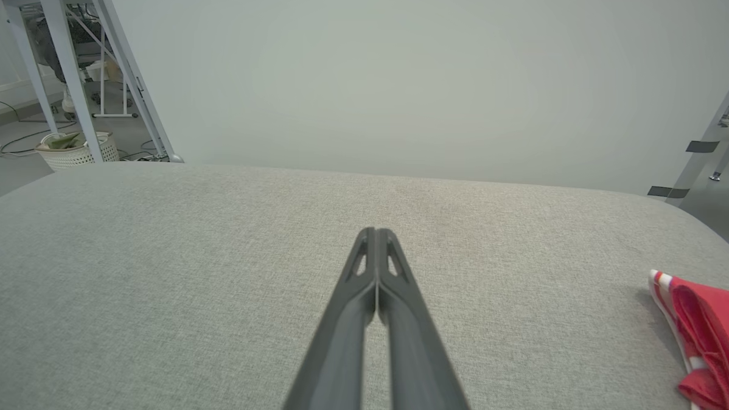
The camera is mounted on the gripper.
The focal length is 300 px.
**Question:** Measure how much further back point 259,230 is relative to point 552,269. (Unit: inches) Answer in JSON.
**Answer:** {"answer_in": 2.3}

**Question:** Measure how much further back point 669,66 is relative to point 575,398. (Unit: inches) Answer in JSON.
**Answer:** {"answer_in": 9.7}

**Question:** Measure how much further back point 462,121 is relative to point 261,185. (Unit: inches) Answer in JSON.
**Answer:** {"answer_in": 5.5}

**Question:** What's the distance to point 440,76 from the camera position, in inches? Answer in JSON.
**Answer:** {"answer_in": 21.2}

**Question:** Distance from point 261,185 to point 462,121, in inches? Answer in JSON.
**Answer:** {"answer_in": 15.3}

